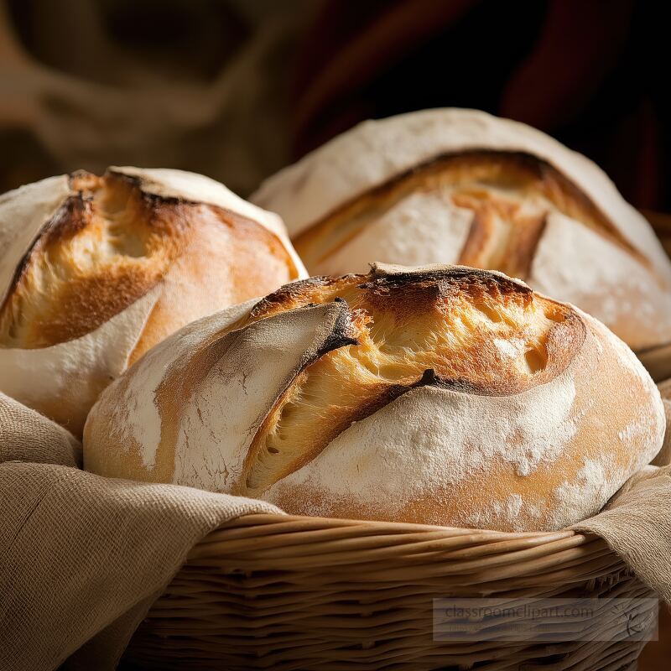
Q1. What size is the crusty bread loaf @ (390, 403) along its longest edge, in mm?
A1. about 235 mm

Q2. Give me the range from the camera to the crusty bread loaf @ (390, 403). I need it in mm.
A2. about 575 mm

